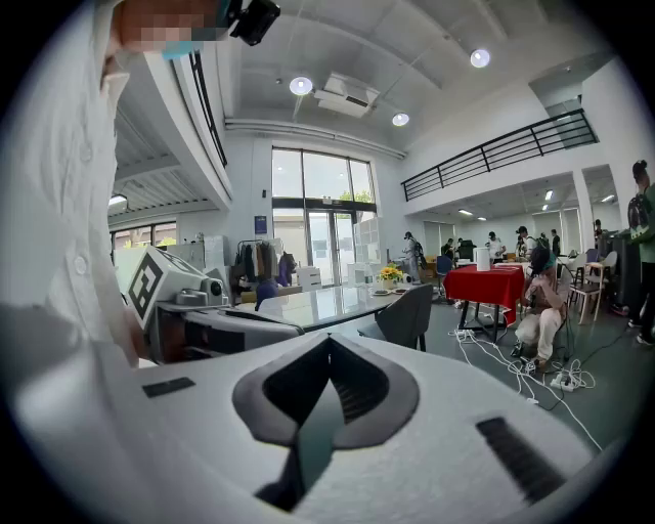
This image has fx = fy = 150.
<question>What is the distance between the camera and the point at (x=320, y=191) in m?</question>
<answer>The depth of the point at (x=320, y=191) is 4.59 m.</answer>
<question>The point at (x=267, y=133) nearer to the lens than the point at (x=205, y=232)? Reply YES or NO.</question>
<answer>NO</answer>
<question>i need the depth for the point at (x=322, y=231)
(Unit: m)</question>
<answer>The photo places the point at (x=322, y=231) at a depth of 4.64 m.</answer>
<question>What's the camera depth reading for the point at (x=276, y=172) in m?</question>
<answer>The camera is separated from the point at (x=276, y=172) by 4.05 m.</answer>
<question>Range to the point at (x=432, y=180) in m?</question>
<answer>From the lens, the point at (x=432, y=180) is about 4.34 m away.</answer>
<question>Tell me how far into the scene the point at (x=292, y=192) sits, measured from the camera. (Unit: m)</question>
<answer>The depth of the point at (x=292, y=192) is 4.23 m.</answer>
